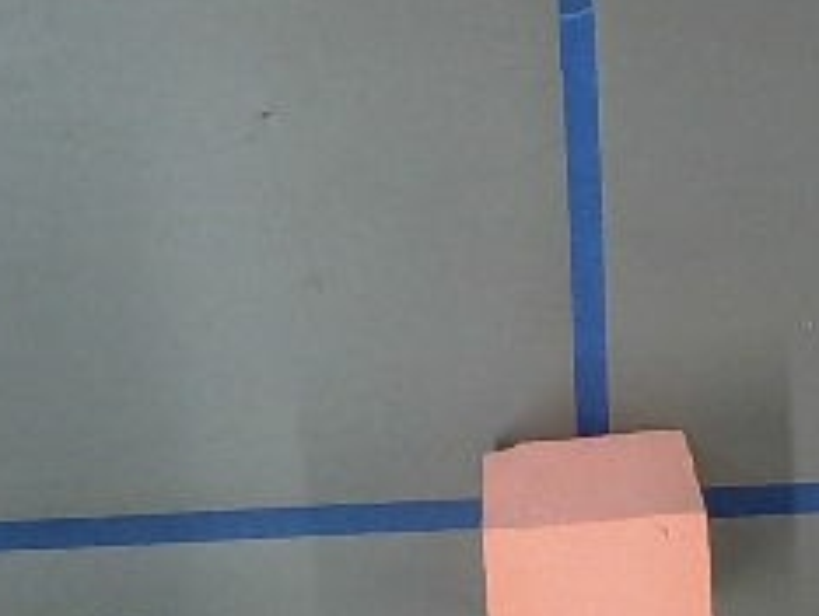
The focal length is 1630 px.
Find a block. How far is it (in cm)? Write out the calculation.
Location: (596, 526)
Edge pixels: (489, 586), (709, 569)
Size in the image = √((709 - 489)² + (586 - 569)²) = 221 px
Real size ≈ 5.9 cm
Distance from the camera = focal length × real size / size in the image = 1630 × 5.9 / 221 = 43.5 cm
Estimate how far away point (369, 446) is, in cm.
49.1
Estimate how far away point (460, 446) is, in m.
0.49
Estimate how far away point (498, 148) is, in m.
0.47
